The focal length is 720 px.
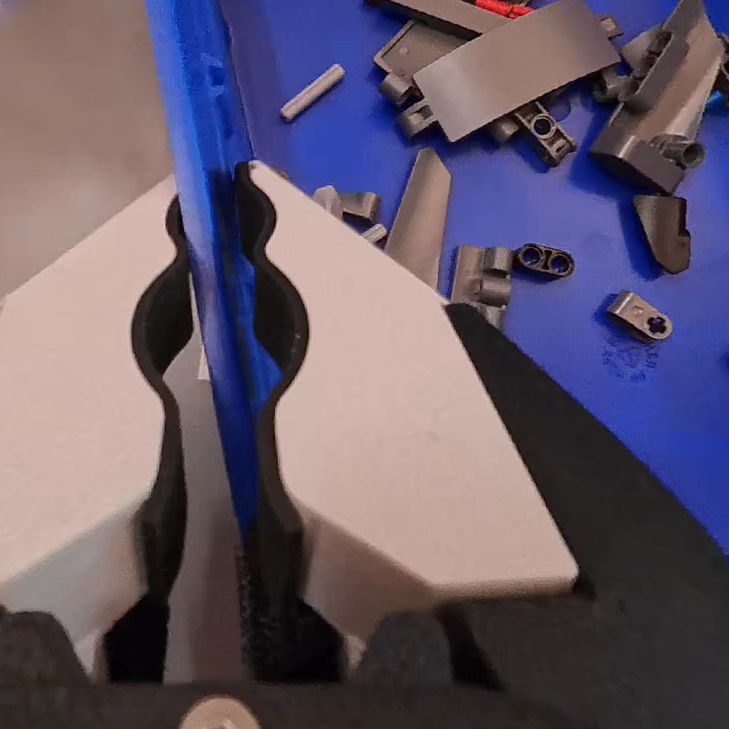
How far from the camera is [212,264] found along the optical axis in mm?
113

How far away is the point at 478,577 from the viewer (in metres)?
0.071

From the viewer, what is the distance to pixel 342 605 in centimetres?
7.5

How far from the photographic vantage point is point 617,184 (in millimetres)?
224

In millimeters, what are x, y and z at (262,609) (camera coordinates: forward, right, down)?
(117, -17, 36)

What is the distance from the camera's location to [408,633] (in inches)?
2.56

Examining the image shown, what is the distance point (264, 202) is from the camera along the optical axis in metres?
0.113

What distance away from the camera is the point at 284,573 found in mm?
80

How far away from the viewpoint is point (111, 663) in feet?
0.663

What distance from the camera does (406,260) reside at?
20.8 centimetres

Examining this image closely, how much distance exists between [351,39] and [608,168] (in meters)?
0.085

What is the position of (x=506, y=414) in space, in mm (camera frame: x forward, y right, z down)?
(86, 14, 4)

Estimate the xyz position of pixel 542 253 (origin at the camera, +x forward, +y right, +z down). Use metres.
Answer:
(0.215, 0.048, -0.034)
